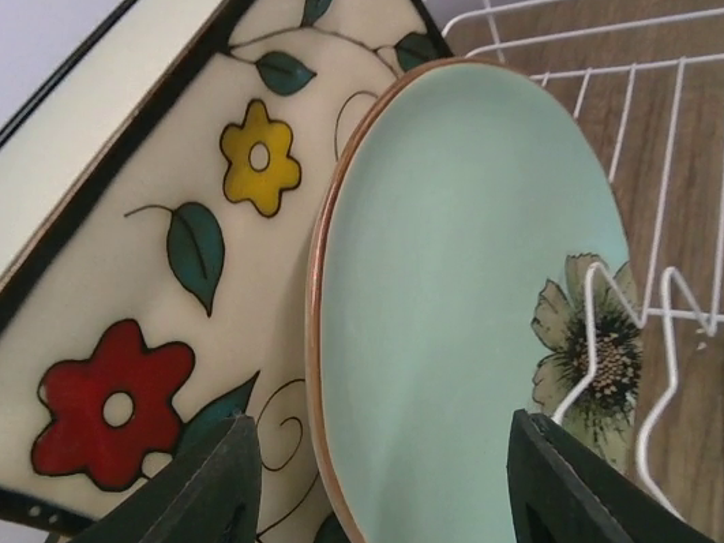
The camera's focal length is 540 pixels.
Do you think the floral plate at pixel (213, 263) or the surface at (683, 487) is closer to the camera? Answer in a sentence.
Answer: Between the floral plate at pixel (213, 263) and the surface at (683, 487), the one more in the foreground is the floral plate at pixel (213, 263).
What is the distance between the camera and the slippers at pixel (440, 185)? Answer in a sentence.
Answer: I can't tell, because I don't see any slippers.
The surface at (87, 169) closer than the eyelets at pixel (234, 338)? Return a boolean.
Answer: I can't see the eyelets here.
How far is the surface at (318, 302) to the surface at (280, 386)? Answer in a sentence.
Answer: Taking depth into account, the surface at (318, 302) and the surface at (280, 386) are 0.053 meters apart.
